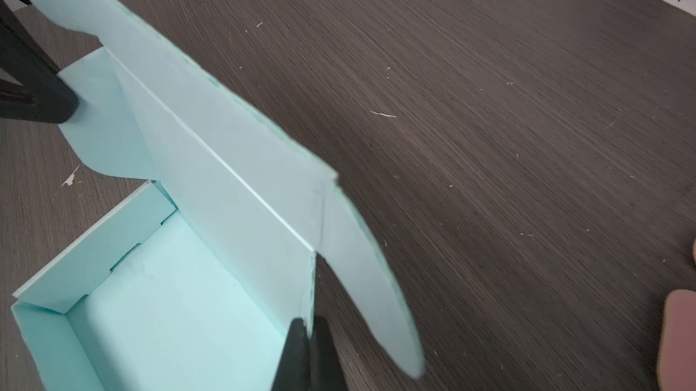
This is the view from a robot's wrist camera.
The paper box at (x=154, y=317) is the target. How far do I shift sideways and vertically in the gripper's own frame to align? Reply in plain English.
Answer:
The in-plane displacement from the gripper axis to the paper box at (x=154, y=317) amounts to 105mm left and 100mm down.
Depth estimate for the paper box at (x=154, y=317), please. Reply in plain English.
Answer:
The paper box at (x=154, y=317) is at a depth of 212mm.
